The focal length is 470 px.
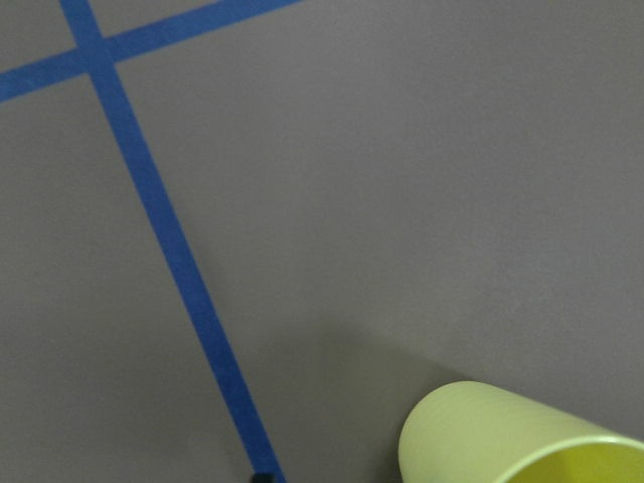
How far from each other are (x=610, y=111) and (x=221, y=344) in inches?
7.68

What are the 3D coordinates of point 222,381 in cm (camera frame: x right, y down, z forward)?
(-3.9, 5.5, 18.6)

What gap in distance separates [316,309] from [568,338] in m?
0.112

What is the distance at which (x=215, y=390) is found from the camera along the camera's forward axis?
0.185 meters

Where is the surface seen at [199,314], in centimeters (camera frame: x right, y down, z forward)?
(-4.8, 2.8, 18.4)

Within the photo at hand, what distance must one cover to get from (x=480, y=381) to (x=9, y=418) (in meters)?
0.188

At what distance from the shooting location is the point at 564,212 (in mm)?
204

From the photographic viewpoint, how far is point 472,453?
143 mm

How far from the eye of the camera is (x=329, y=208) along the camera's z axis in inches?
7.49

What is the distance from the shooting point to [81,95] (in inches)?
6.94

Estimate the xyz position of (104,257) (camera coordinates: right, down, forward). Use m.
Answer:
(-0.084, 0.005, 0.180)

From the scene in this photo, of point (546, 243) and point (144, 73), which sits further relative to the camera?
point (546, 243)

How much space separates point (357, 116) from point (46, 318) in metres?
0.145

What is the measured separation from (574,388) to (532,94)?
130 millimetres

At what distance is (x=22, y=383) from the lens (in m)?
0.177

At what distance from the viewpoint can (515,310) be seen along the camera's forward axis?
0.662 ft

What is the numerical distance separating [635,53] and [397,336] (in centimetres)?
16.5

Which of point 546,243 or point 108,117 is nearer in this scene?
point 108,117

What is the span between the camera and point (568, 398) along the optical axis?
206mm

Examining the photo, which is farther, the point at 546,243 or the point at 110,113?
the point at 546,243

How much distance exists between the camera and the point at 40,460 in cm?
17.8
